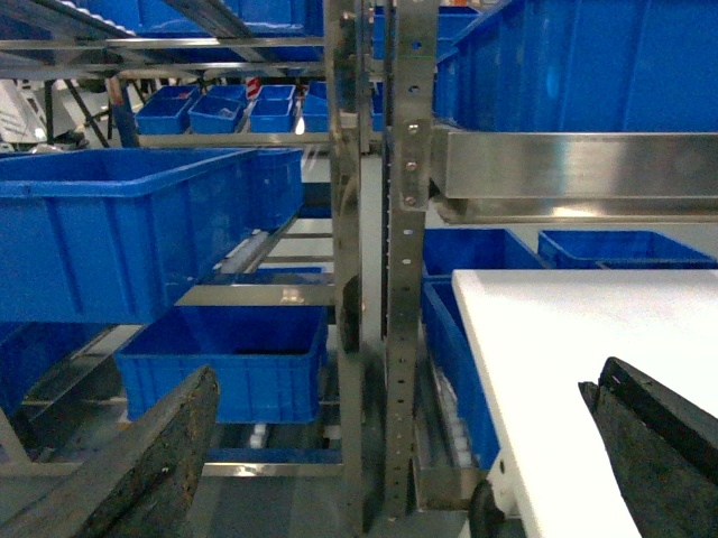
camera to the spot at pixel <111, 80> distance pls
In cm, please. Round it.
118 centimetres
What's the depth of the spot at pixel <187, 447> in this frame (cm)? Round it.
8 centimetres
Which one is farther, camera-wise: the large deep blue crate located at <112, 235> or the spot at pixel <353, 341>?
the spot at pixel <353, 341>
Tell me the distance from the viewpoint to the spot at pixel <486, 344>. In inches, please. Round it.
18 inches
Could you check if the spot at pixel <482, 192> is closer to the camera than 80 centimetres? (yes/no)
yes
